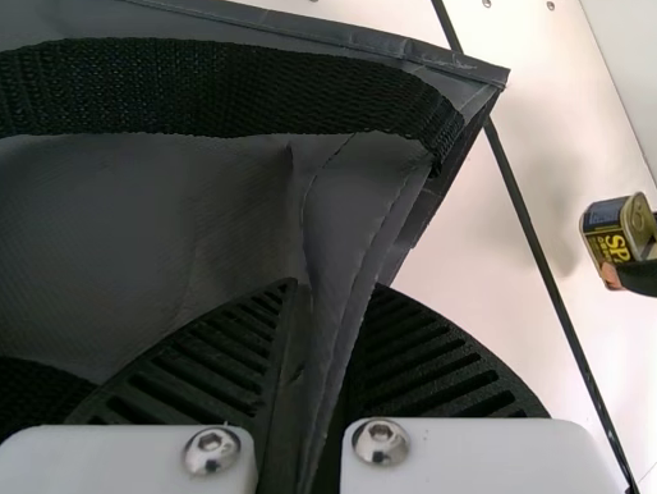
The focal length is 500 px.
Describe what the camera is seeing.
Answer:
A gripper with two black ribbed fingers is holding the edge of a piece of grey fabric that has a black strap, possibly a bag. A thin black cord runs across a pale surface behind it. On the right, a small tin is next to another dark gripper finger.
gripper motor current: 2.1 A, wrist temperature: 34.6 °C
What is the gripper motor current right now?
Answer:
2.1 A
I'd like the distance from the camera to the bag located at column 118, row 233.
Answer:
approximately 27.9 centimetres
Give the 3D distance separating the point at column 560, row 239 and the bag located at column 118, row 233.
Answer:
approximately 47.8 centimetres
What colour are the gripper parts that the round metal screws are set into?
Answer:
They are white.
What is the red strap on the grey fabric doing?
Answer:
The strap is black, not red.
